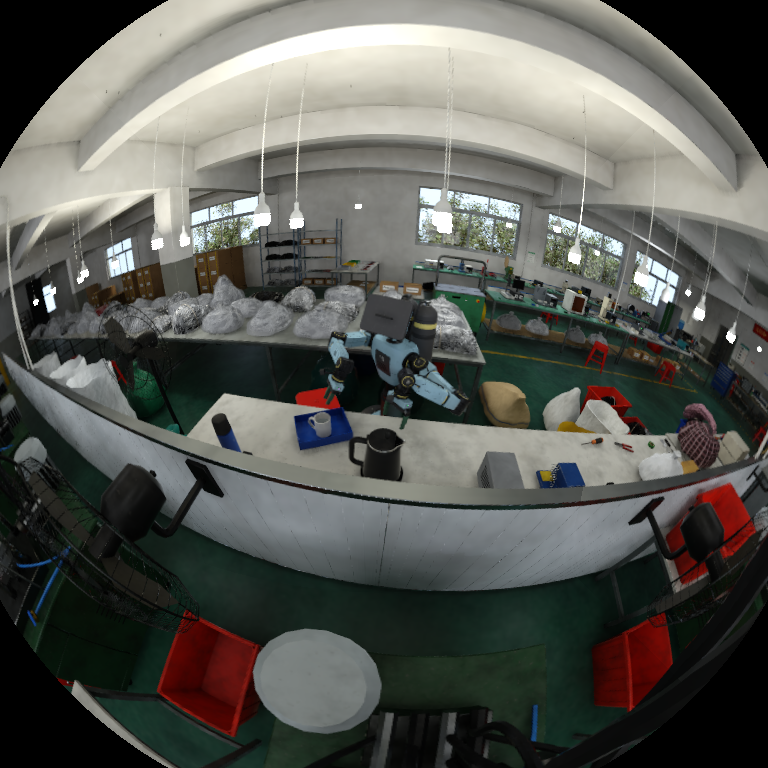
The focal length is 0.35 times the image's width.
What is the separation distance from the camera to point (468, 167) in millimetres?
4169

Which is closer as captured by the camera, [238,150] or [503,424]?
[503,424]

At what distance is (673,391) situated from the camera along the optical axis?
3.352 meters

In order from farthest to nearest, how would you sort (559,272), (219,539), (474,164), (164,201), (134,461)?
(559,272) > (474,164) > (164,201) > (219,539) > (134,461)

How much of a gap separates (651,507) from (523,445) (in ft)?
2.493

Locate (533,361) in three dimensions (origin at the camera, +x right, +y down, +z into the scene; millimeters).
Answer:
(2406, -362, 3802)

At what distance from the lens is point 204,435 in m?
1.168

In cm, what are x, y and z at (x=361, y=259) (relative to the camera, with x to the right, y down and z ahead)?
(-61.2, -338.9, 667.4)

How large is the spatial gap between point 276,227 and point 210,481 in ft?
25.359

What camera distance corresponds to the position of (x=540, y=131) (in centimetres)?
205.5

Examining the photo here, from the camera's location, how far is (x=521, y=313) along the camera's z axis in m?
6.154

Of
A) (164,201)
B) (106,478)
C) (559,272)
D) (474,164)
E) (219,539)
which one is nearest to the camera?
(219,539)

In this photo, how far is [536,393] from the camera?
119.31 inches

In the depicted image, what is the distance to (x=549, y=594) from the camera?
1087mm

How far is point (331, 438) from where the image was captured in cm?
119.2

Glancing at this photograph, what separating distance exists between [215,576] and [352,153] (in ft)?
23.082

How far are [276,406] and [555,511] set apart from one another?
1.409 meters

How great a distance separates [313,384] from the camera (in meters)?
2.516

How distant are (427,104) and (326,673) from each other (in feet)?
15.419

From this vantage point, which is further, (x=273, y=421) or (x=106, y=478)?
(x=106, y=478)

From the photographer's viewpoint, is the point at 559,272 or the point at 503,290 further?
the point at 559,272

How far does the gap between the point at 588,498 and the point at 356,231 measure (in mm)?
7302

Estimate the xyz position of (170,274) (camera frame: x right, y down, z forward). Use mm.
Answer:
(-3679, -1887, 3257)
